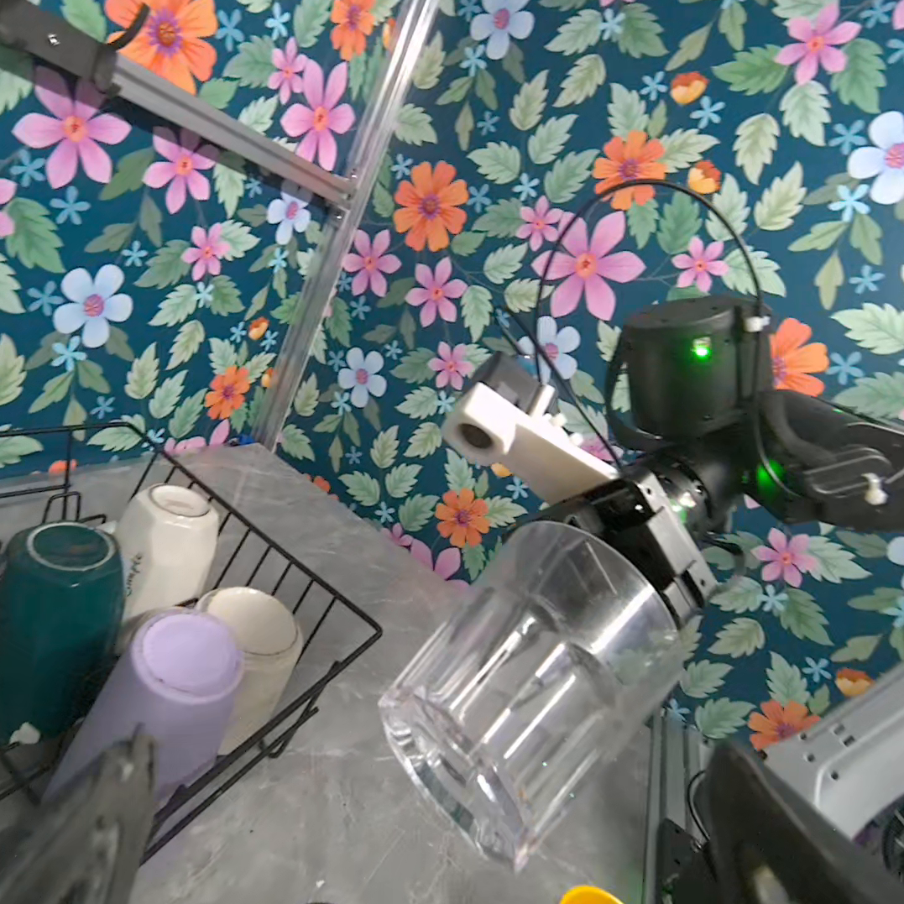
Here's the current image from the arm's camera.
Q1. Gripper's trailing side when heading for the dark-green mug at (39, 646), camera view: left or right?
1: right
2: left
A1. 1

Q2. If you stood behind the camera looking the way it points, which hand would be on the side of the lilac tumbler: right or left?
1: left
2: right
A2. 1

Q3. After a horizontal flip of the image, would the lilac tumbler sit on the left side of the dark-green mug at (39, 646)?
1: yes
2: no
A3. 1

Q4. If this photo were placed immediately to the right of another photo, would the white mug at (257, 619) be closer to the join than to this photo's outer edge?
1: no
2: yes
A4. 2

